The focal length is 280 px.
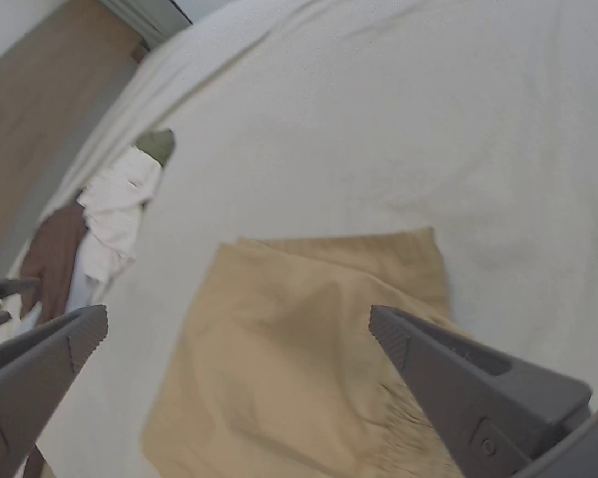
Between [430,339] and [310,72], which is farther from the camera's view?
[310,72]

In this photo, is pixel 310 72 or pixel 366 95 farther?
pixel 310 72

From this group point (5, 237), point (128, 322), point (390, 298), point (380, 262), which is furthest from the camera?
point (5, 237)

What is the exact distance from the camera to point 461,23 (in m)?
0.291

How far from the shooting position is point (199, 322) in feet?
0.843

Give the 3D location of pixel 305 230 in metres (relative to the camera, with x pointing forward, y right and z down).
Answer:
(0.287, 0.007, -0.008)

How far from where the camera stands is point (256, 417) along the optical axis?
0.198m

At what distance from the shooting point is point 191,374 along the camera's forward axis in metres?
0.222

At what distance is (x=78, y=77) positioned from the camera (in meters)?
0.777

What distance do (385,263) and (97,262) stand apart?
1.397ft

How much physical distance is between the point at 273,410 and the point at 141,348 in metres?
0.208

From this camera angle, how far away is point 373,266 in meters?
0.237

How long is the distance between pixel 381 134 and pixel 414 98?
0.060 meters

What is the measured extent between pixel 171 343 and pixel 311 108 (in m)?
0.340

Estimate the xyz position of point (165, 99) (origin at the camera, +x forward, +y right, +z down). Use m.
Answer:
(0.628, -0.348, -0.361)

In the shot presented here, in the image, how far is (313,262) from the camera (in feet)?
0.789

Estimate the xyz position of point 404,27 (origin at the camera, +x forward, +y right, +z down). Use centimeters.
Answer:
(33.8, 17.0, -29.2)

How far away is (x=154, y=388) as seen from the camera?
28.4 cm

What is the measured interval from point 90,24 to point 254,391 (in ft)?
4.722

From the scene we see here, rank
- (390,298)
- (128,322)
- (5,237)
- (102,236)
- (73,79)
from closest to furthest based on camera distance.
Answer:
(390,298) < (128,322) < (102,236) < (5,237) < (73,79)

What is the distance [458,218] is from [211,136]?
38.7 centimetres

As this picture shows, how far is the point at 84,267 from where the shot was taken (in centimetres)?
39.9

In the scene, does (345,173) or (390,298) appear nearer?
(390,298)
